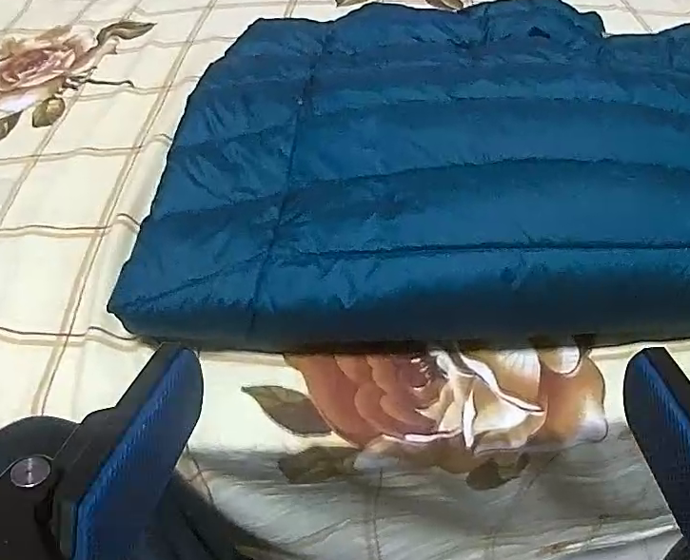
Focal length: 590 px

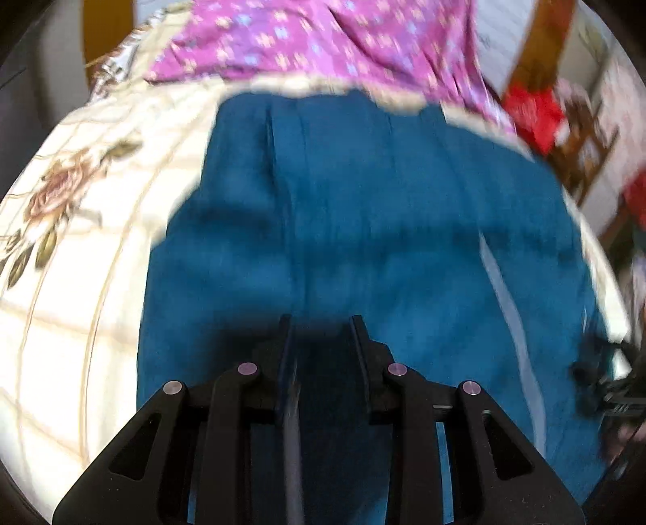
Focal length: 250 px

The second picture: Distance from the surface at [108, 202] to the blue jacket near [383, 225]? Approximately 0.273 meters.
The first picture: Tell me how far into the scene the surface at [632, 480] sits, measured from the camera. It's about 0.383 meters away.
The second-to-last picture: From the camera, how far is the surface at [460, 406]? Maybe 0.320 meters.
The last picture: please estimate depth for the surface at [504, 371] 0.129 meters or so.
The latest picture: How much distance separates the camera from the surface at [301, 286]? 0.149 meters from the camera.
